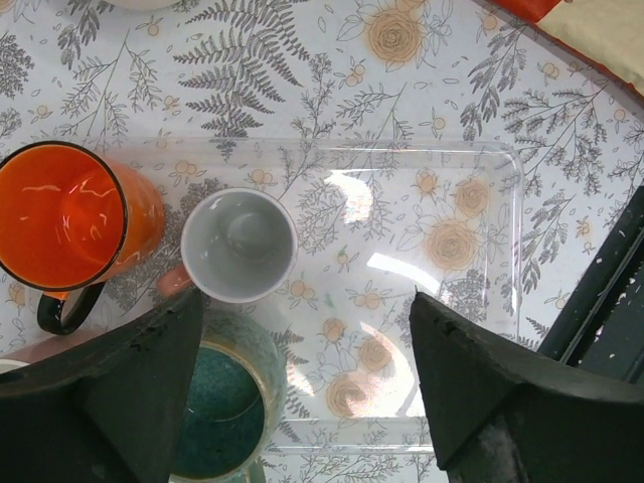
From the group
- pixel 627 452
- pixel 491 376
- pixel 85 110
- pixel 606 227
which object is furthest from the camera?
pixel 606 227

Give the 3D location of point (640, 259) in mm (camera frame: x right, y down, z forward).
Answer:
(263, 15, 361)

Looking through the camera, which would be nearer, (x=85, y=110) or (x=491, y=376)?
(x=491, y=376)

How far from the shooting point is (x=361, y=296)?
1.149 feet

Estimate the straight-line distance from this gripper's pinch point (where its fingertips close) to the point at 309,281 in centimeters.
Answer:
19.9

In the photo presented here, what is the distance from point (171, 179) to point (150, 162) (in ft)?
0.070

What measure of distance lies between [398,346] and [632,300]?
7.79 inches

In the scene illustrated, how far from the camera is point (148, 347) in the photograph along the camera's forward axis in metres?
0.099

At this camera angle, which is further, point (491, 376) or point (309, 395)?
point (309, 395)

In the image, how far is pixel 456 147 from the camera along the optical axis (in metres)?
0.350

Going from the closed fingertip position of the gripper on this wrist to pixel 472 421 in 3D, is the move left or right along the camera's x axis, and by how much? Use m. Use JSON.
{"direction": "right", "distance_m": 0.039}

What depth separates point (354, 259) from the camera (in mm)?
349

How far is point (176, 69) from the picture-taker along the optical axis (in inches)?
13.22

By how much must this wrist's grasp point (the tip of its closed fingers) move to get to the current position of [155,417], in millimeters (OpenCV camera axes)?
(-34, 22, -46)

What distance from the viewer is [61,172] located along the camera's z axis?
0.294 metres

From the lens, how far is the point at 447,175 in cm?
35.0

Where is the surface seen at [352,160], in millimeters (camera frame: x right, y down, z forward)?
(24, -64, 346)

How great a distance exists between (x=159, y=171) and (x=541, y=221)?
310 mm

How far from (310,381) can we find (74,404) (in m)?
0.297

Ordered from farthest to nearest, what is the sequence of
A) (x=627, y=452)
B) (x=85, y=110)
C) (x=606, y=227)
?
1. (x=606, y=227)
2. (x=85, y=110)
3. (x=627, y=452)

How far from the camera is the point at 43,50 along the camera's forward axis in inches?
12.98

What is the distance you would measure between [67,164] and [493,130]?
0.317 metres

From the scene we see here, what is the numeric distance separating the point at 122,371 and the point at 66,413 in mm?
19

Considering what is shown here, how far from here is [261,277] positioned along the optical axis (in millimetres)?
283

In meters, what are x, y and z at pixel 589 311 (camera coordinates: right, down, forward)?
(0.221, 0.058, 0.362)

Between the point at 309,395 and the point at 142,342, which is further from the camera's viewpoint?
the point at 309,395

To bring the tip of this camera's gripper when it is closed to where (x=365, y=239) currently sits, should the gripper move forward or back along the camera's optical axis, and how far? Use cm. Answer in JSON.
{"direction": "forward", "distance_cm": 20.0}
